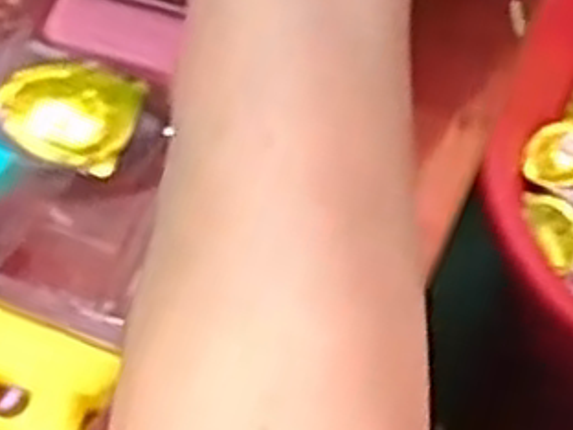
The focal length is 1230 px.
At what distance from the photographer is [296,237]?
0.267m

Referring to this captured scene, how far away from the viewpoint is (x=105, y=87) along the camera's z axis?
0.452m

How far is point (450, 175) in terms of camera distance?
45.6cm

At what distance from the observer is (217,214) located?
265 mm

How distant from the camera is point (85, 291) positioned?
1.405 feet

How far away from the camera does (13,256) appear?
430mm

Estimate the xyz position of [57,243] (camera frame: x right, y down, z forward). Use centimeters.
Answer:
(-7.8, 0.9, 43.5)

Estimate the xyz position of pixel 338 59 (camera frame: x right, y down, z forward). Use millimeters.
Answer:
(12, -36, 286)

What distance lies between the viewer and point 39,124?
1.474ft

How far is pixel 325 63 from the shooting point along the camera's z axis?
0.283 metres

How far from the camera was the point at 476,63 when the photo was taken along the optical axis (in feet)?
1.538

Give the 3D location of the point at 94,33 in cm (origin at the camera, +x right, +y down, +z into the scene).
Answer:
(-7.2, -6.9, 47.1)
